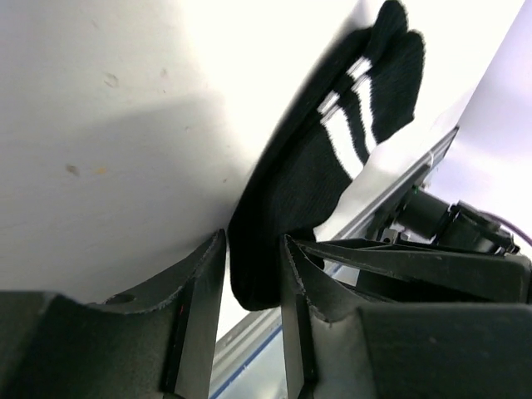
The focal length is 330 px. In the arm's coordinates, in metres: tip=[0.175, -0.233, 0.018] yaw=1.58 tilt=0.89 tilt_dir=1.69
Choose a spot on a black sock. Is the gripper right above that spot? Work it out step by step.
Black sock: pixel (332, 166)
Where the gripper would land: (233, 227)
Error right in the image ≈ 0.060 m
Error up in the image ≈ 0.008 m
Image right, in the arm's axes = (cos(yaw), sin(yaw)) = (cos(1.58), sin(1.58)) = (-0.009, 1.000)
Image up, in the arm's axes = (-sin(yaw), cos(yaw)) = (-1.000, -0.009)
Move = error right × image right + error up × image up = 0.060 × (-0.009, 1.000) + 0.008 × (-1.000, -0.009) = (-0.009, 0.060) m
Target = tip + move = (0.175, -0.233) + (-0.009, 0.060) = (0.166, -0.173) m
Distance to move = √((-0.009)² + 0.060²) = 0.061 m
Lined up (within 0.02 m)? 0.061 ≥ 0.02, so no
